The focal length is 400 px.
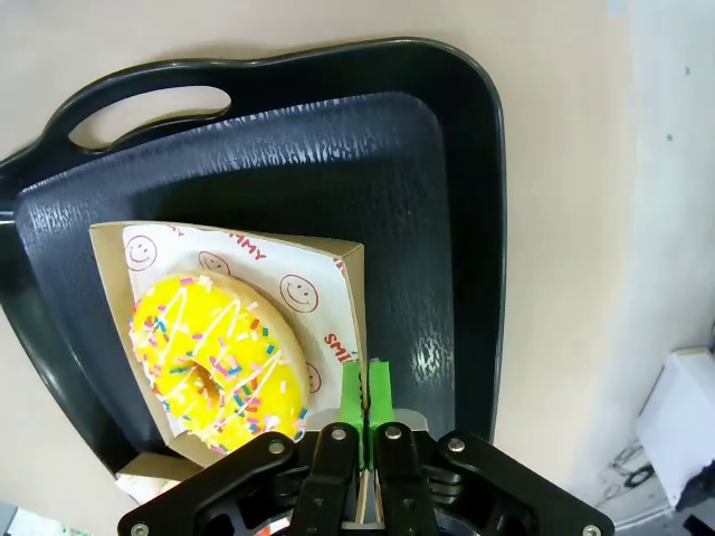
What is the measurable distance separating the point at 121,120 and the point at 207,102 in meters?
0.046

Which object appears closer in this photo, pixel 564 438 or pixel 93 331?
pixel 93 331

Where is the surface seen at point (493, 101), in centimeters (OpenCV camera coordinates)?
(4.8, -6.3, 13.1)

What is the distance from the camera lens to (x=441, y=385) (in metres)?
0.226

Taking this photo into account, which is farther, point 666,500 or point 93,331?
point 666,500

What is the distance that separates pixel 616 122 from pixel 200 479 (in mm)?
214

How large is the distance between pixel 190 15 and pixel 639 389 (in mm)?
1919

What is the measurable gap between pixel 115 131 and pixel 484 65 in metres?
0.170

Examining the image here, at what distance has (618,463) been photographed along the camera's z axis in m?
1.706

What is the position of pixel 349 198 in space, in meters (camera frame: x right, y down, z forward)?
(-0.004, -0.035, 0.176)

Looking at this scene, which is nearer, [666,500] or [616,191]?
[616,191]

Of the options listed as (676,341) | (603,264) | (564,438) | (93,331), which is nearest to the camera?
(603,264)

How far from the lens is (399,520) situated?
7.1cm

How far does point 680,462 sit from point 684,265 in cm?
82.3

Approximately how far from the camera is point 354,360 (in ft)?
0.508

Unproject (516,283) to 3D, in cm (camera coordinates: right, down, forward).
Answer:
(8.1, 0.3, 19.9)

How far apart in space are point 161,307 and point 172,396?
4.5 centimetres

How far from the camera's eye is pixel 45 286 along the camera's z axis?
20.2 cm

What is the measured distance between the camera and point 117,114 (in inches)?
6.10

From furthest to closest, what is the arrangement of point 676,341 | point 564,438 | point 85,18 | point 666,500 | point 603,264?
point 666,500
point 676,341
point 564,438
point 603,264
point 85,18

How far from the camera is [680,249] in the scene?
3.606ft

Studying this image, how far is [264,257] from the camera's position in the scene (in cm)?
14.2

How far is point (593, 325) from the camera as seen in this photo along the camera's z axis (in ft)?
0.693
